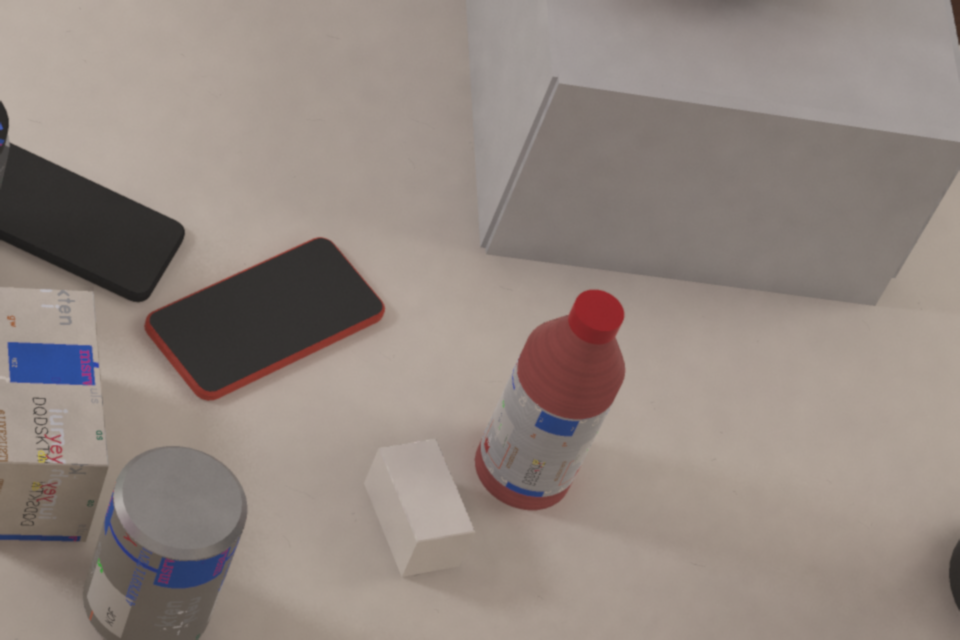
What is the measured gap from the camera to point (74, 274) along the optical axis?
75.57 inches

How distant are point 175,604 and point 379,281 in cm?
33.0

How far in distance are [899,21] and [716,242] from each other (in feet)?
0.599

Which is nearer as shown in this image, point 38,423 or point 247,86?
point 38,423

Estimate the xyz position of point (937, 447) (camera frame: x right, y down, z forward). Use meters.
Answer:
(0.294, 0.082, 2.021)

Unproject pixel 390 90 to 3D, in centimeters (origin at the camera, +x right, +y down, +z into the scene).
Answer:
(-5.9, -15.2, 208.4)

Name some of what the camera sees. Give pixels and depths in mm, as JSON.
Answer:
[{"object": "can", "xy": [164, 546], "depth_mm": 1688}, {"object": "phone", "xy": [264, 318], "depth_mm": 1929}]

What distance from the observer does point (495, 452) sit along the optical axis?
188.3cm

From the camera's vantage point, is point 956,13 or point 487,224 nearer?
point 487,224

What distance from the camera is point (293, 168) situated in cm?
202.0

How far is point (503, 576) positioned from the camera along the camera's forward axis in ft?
6.135

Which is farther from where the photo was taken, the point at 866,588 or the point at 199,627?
the point at 866,588

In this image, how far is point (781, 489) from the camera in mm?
1966

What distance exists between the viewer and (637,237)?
79.22 inches

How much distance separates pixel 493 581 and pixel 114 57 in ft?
1.449

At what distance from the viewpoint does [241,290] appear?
6.358ft

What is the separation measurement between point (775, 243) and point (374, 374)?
0.282 m

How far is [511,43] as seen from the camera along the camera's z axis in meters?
2.007
